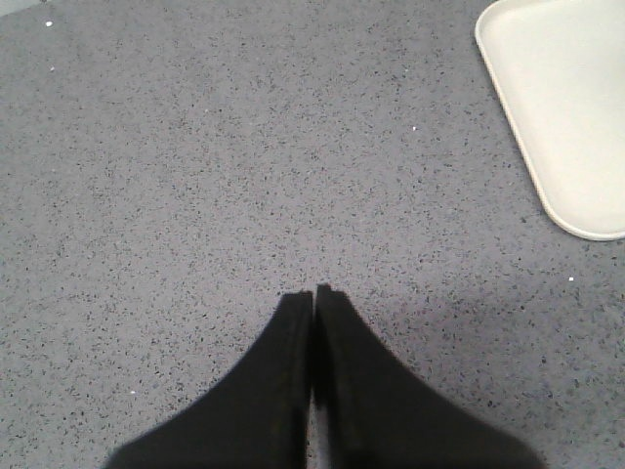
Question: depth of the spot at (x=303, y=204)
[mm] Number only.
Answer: 372

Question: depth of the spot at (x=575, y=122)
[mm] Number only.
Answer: 348

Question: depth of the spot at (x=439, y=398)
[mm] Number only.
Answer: 73

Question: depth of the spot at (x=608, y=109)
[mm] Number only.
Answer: 346

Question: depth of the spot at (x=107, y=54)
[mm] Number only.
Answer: 505

